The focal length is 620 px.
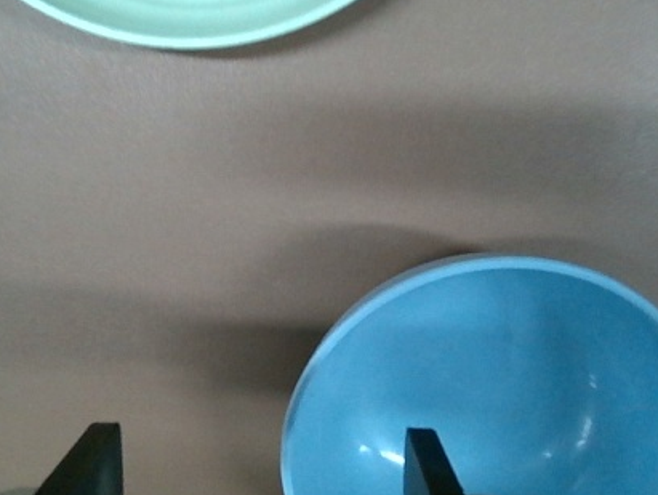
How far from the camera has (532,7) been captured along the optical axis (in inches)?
8.52

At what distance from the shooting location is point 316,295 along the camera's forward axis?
0.24 meters

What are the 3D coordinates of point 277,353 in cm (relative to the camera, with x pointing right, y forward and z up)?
(-2.1, 24.6, -4.2)

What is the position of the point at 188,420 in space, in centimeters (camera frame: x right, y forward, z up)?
(-5.8, 25.3, -7.1)

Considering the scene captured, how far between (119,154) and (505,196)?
14.4 cm

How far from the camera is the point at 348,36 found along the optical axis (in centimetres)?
21.7

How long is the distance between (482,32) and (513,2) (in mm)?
14

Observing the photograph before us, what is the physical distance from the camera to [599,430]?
234 mm

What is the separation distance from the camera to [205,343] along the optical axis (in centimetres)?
24.5

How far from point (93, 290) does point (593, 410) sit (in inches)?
7.70

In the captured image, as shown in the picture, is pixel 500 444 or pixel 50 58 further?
pixel 500 444

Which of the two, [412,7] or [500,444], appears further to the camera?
[500,444]

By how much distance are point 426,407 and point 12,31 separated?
20.8 cm

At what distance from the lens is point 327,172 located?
22.9cm

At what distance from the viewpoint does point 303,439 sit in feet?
0.71

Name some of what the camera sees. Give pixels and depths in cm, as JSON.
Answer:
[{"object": "green plate", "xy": [264, 7], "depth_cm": 20.0}]

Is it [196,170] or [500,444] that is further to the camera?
[500,444]

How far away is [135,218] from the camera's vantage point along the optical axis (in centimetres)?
23.2
